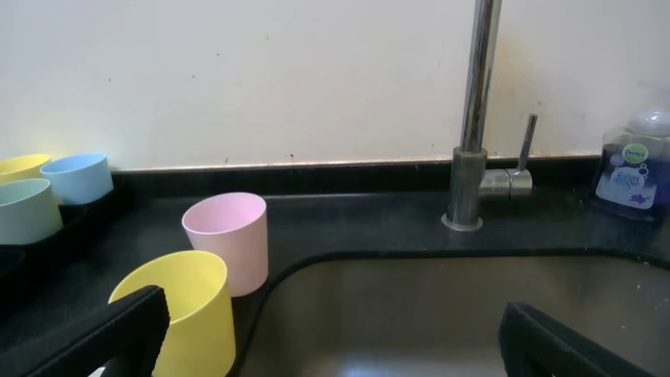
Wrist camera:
Say whether the faucet is left of the gripper. Reply YES or NO.

NO

State the lateral offset of the pink cup with respect to the gripper tips. (in centimetres) Tell me briefly.

Maybe 11.2 cm to the left.

Depth reading at the pink cup in centimetres? Tell me briefly.

It's about 33.8 cm away.

how far is the faucet in front of gripper along the direction its pointing
(in centimetres) Tell me briefly.

Still 27.8 cm.

